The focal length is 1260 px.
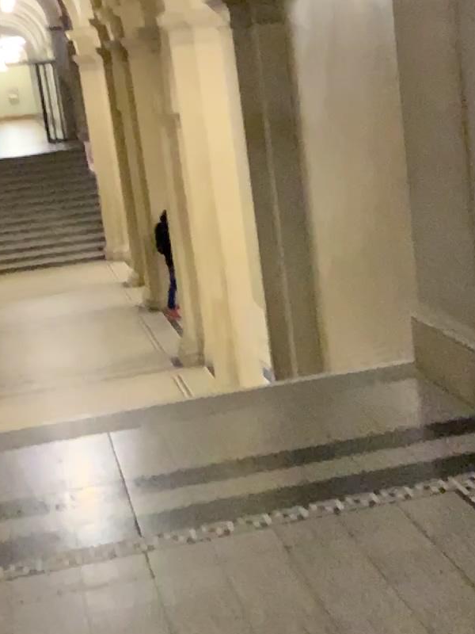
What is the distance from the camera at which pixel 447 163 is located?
4852 millimetres

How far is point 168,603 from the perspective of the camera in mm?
3517

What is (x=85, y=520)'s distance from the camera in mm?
4304

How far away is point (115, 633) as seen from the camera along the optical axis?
3363 mm

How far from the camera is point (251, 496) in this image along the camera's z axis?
4.33 m
